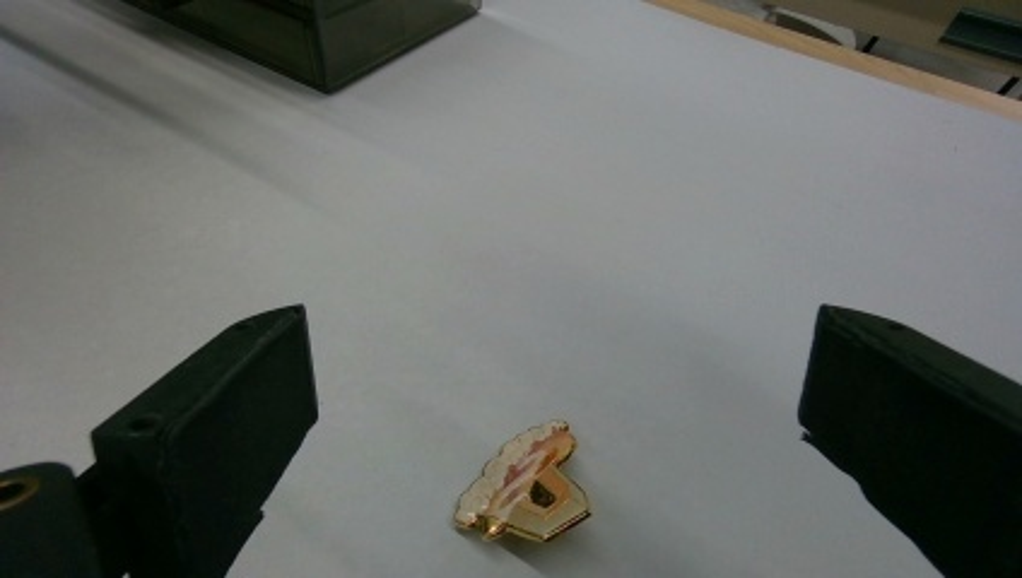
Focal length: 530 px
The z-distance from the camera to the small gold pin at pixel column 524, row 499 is 12.7 cm.
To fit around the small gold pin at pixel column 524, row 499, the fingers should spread 2.8 cm.
